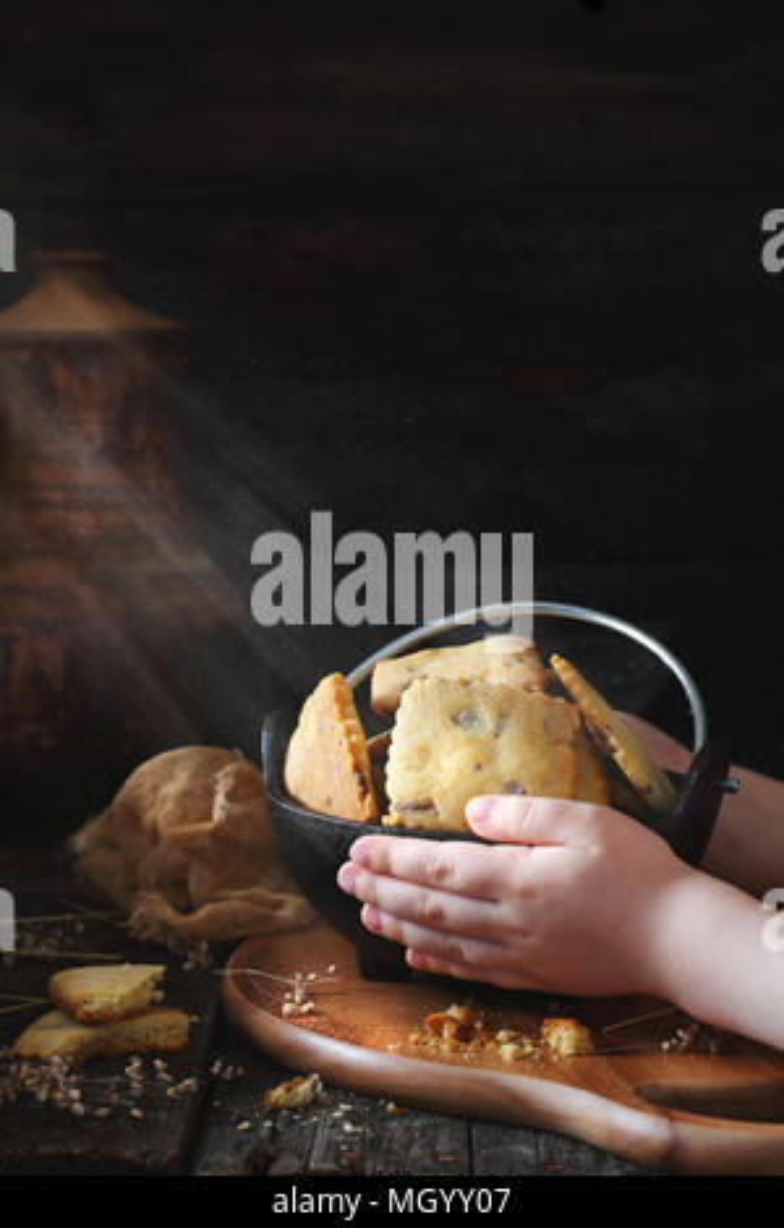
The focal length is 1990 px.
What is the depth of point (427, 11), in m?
0.95
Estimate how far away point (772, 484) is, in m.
1.01
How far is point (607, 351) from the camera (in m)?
0.99
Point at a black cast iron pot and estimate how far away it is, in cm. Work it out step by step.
Location: (335, 837)
Endpoints: (283, 847), (701, 711)
Span in pixels = sqrt((701 - 283)^2 + (847 - 711)^2) = 440 px
Actual span: about 16.3 cm
Depth = focal length * actual span / span in pixels = 1990 * 16.3 / 440 = 73.7 cm
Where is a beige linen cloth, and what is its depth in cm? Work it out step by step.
Location: (192, 850)
Endpoints: (111, 806), (312, 918)
Span in pixels = sqrt((312 - 111)^2 + (918 - 806)^2) = 230 px
Actual span: about 9.8 cm
Depth = focal length * actual span / span in pixels = 1990 * 9.8 / 230 = 84.8 cm
